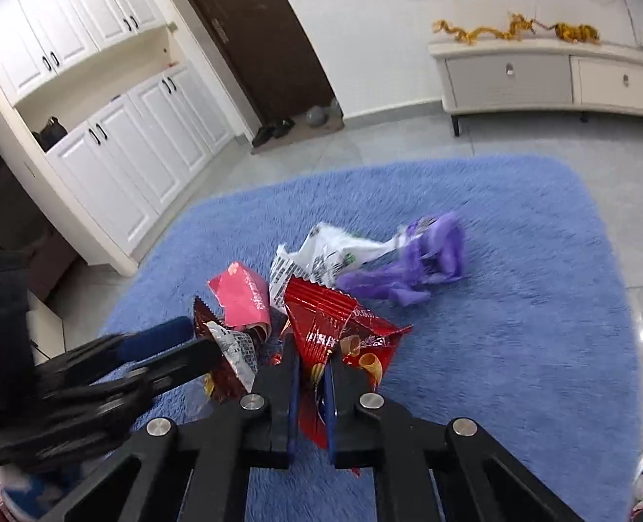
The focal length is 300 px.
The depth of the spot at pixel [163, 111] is 1.760 m.
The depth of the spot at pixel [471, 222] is 0.224 m.
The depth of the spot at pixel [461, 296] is 0.186 m.
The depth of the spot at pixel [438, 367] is 0.161 m.
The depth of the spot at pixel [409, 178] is 0.296 m.
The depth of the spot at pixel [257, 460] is 0.058 m.
